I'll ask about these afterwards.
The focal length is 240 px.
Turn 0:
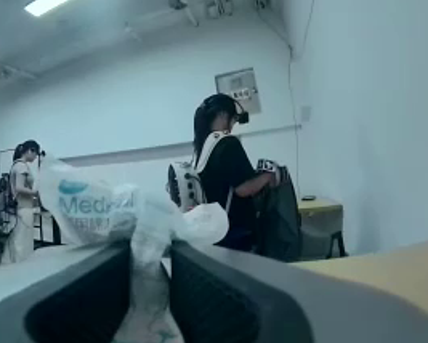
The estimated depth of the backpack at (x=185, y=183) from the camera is 1.14 m.
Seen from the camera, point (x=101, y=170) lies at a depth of 3.21 m.
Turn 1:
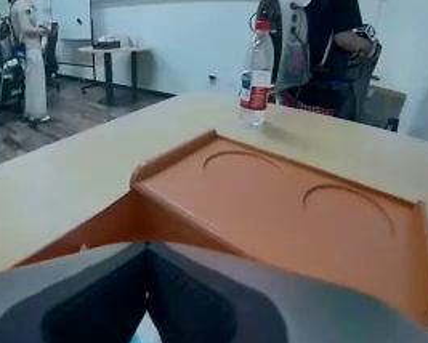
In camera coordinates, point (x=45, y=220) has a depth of 0.23 m.
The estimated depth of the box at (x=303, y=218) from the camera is 0.20 m.
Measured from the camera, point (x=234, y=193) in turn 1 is 0.21 m away.
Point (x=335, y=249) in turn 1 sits 0.17 m from the camera.
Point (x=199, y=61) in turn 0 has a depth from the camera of 2.82 m.
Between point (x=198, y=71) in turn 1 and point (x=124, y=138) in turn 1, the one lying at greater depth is point (x=198, y=71) in turn 1.
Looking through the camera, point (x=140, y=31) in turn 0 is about 2.82 m away.
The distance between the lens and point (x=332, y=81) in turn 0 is 1.60 m.
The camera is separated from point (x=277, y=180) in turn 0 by 1.28 m.
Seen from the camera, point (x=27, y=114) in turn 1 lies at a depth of 2.12 m.
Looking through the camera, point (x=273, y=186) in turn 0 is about 1.28 m away.
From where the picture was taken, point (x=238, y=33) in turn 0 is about 2.71 m away.
